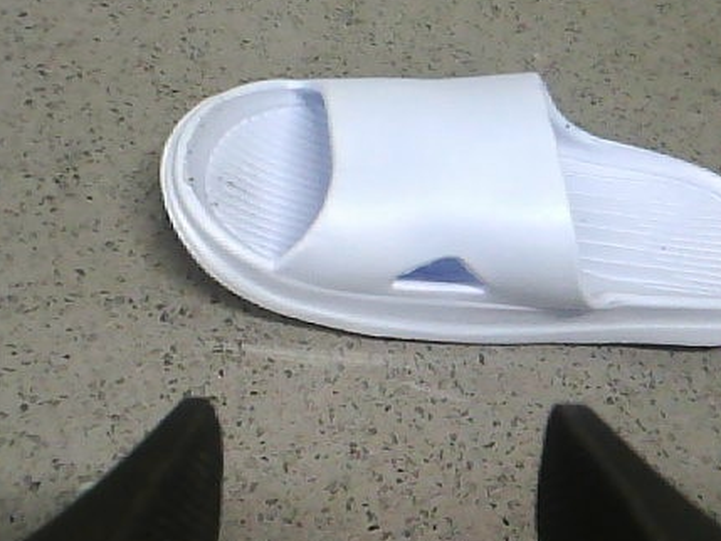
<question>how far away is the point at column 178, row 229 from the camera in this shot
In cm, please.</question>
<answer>24.5cm.</answer>
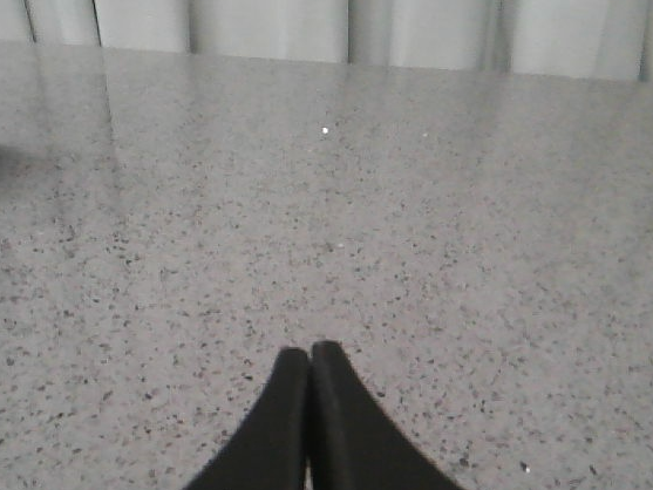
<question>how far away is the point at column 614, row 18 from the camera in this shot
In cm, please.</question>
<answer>54.4cm.</answer>
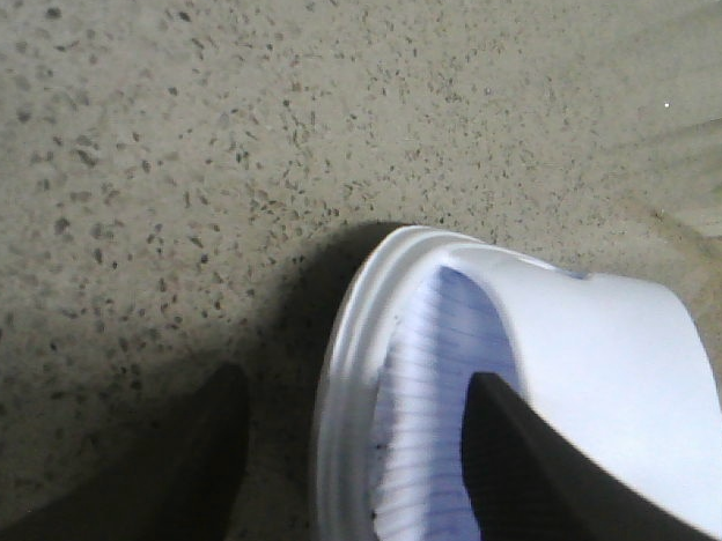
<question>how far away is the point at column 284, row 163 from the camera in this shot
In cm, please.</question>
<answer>14.7cm.</answer>
